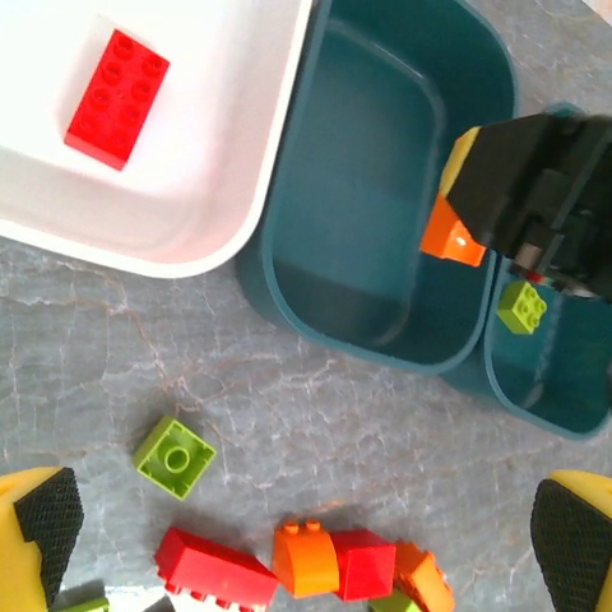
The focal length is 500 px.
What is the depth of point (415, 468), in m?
0.378
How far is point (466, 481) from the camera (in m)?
0.404
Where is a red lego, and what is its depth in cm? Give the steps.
Position in the image: (125, 82)
Opposite edges: (92, 156), (144, 46)
Size in the image = sqrt((144 - 92)^2 + (156 - 46)^2) = 122 px
Actual size: about 6.6 cm
Depth = focal length * actual size / size in the image = 500 * 6.6 / 122 = 27.0 cm
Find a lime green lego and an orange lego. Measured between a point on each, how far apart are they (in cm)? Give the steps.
Lime green lego: pixel (174, 458), depth: about 27.4 cm
Orange lego: pixel (304, 557), depth: about 30.0 cm
Offset in the image plane: about 9.9 cm
Depth offset = 30.0 - 27.4 = 2.6 cm
Straight-line distance = sqrt(offset in the image plane^2 + depth offset^2) = sqrt(9.9^2 + 2.6^2) = 10.2 cm
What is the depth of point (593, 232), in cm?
19.2
